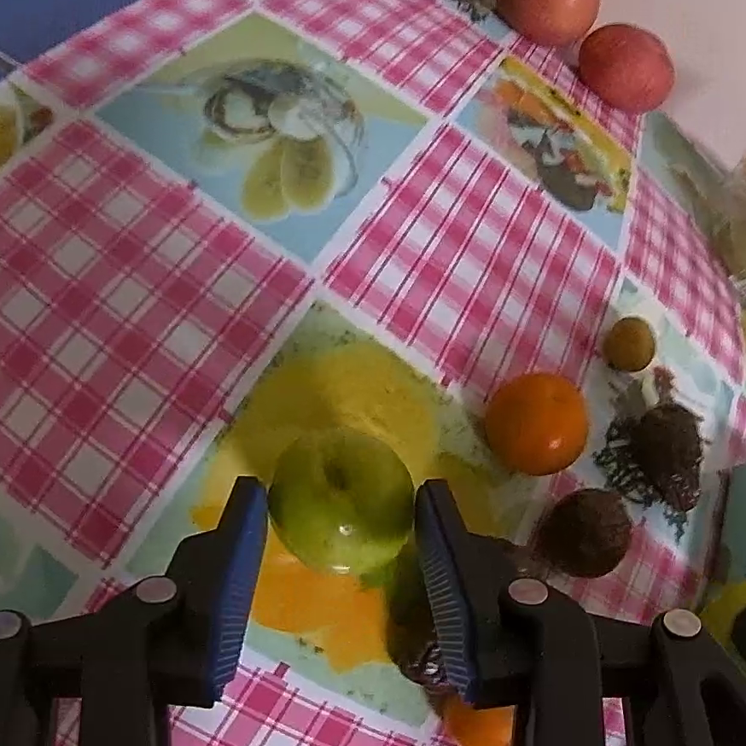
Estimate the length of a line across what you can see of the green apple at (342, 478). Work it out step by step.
Actual size ≈ 3.5 cm
Opposite edges: (336, 572), (346, 428)
Size in pixels = √((346 - 336)² + (572 - 428)²) = 144 px
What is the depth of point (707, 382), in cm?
25.1
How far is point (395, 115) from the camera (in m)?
0.237
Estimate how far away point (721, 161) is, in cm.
37.3
